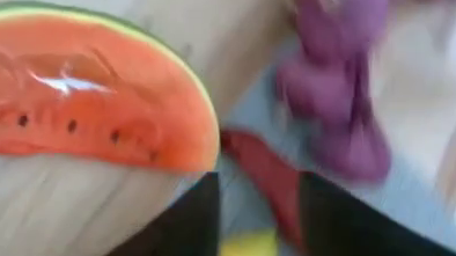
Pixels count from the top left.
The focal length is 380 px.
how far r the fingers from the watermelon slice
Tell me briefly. Approximately 102mm.
